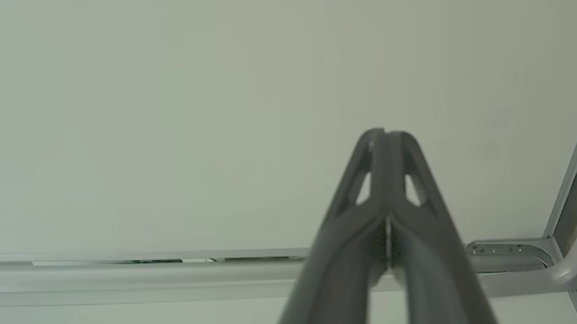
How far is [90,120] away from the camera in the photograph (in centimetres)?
73.4

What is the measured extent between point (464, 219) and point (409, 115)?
26.6 centimetres

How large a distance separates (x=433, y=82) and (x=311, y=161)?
23.5 cm

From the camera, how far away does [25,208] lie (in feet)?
2.83

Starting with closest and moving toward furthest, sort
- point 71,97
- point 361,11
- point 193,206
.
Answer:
point 361,11 < point 71,97 < point 193,206

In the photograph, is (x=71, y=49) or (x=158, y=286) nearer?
(x=71, y=49)

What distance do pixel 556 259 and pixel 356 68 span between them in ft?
1.76

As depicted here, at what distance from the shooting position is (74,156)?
2.555ft

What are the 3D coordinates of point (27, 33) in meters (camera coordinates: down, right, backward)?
(-0.167, -0.332, -0.648)

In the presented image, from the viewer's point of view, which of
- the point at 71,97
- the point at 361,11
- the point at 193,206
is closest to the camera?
the point at 361,11

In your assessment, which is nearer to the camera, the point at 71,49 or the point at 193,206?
the point at 71,49

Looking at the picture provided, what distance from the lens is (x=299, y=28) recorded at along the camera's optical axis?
2.063 ft

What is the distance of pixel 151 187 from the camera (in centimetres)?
81.3

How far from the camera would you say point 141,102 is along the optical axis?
0.71 metres

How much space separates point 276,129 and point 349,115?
11.4 centimetres

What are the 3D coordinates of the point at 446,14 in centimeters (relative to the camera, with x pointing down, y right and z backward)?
(-19.6, 21.1, -59.5)

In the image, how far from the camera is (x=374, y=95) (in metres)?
0.69

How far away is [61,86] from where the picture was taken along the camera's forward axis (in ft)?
2.28

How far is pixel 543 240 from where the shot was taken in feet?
2.80

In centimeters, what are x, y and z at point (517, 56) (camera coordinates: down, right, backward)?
(-14.9, 32.7, -62.2)

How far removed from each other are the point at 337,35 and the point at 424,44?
0.402 ft

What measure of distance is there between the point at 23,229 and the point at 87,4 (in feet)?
1.50
